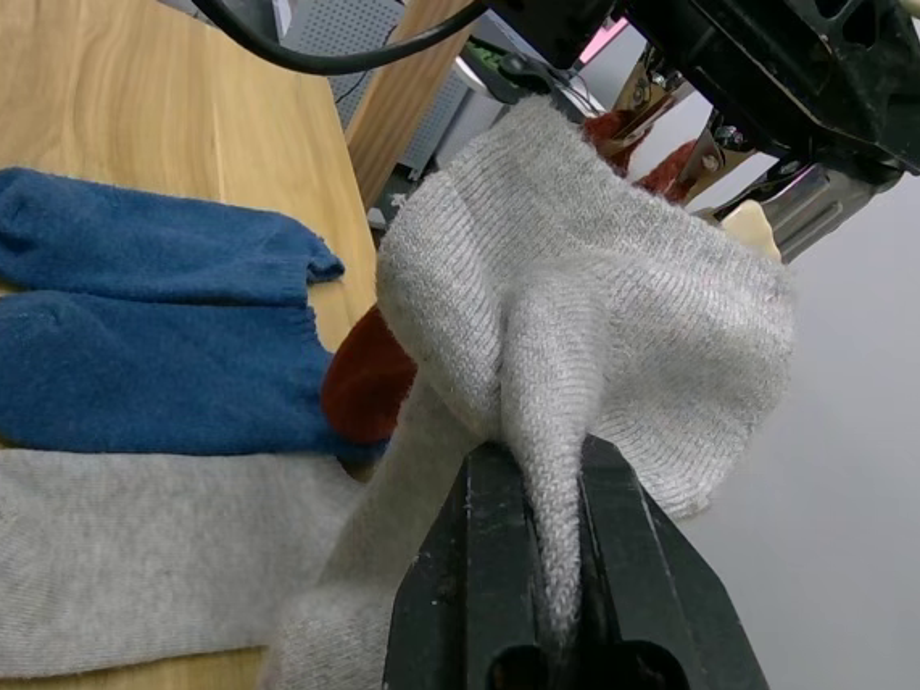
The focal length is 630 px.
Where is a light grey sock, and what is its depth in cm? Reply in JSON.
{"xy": [111, 560], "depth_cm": 21.4}
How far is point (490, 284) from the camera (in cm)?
10.1
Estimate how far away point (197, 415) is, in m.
0.270
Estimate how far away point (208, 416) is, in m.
0.273
